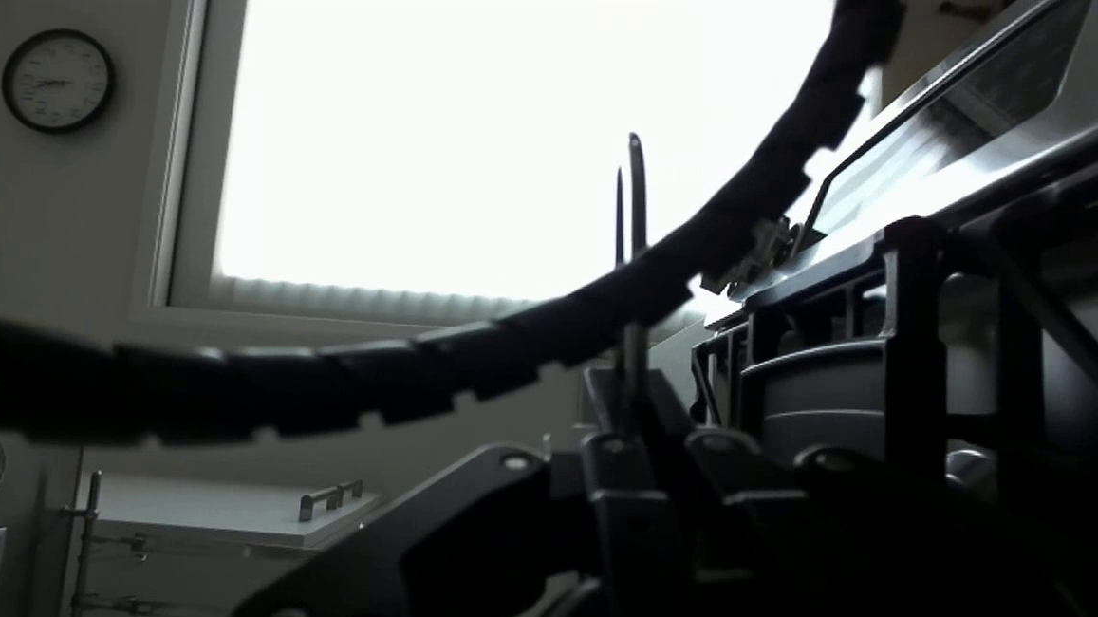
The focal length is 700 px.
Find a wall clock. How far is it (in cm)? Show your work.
Location: (57, 81)
Opposite edges: (3, 82), (115, 82)
Apparent size = 115 − 3 = 112 px
Real size ≈ 25.2 cm
Depth = focal length × real size ÷ apparent size = 700 × 25.2 ÷ 112 = 157.5 cm
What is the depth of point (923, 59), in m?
1.831
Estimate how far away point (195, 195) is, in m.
1.689
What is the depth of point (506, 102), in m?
1.762
